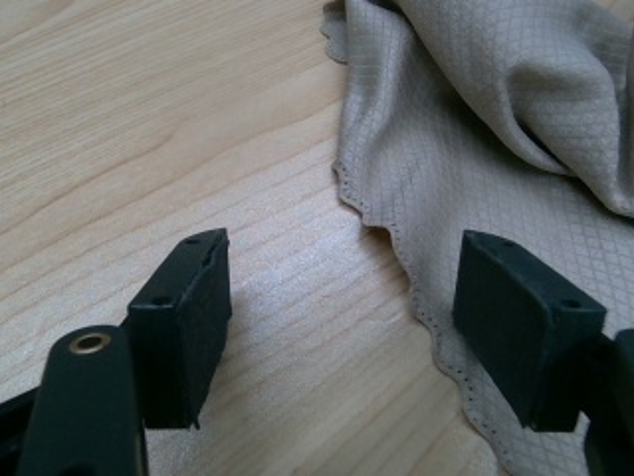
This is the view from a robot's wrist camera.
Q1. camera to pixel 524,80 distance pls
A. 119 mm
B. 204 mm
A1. A

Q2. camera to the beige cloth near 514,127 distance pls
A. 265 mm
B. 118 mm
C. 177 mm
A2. B

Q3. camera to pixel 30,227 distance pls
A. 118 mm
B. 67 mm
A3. A

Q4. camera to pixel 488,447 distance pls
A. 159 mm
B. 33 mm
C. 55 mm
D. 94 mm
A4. D

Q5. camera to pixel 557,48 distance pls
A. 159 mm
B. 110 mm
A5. B

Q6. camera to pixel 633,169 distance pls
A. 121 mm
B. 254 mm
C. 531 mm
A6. A

